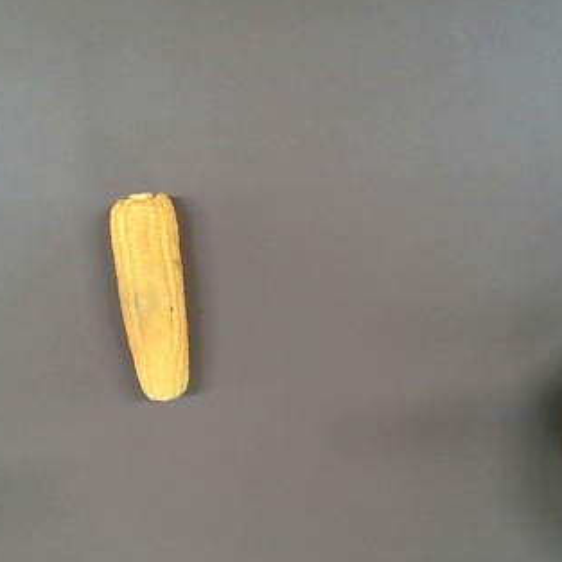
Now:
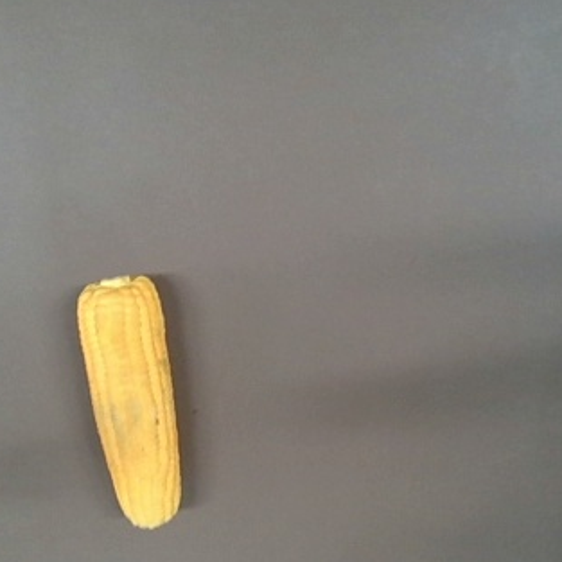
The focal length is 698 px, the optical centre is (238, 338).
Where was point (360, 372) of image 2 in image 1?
[335, 279]
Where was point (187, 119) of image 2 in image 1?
[199, 71]
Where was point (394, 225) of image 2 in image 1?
[362, 158]
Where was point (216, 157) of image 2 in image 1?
[221, 101]
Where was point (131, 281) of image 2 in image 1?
[154, 195]
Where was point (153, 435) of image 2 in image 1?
[168, 320]
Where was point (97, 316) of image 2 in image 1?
[127, 220]
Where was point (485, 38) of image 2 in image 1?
[433, 10]
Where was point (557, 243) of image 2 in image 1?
[493, 174]
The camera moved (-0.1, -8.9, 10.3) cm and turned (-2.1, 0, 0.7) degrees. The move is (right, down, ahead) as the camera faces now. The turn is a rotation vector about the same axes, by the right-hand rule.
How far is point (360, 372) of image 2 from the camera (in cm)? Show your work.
Match in image 1: (335, 279)
Lens distortion: small
Without the rotation = (335, 279) rotated by (2.1, 0, -0.7) degrees = (334, 252)
Parallax in y = 252 - 372 = -120 px
Pixels from centre = 252 - 338 = -86 px
Depth = (focal length * move down - pixels from centre * move ahead) / parallax = (698 * (-8.9) - (-86) * 10.3) / (-120) = (-6212.2 - (-885.8)) / (-120) = -5326.4 / (-120) = 44.4 cm
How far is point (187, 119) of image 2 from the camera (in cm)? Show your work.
Match in image 1: (199, 71)
Lens distortion: small
Without the rotation = (199, 71) rotated by (2.1, 0, -0.7) degrees = (195, 42)
Parallax in y = 42 - 119 = -77 px
Pixels from centre = 42 - 338 = -296 px
Depth = (focal length * move down - pixels from centre * move ahead) / parallax = (698 * (-8.9) - (-296) * 10.3) / (-77) = (-6212.2 - (-3048.8)) / (-77) = -3163.4 / (-77) = 41.1 cm
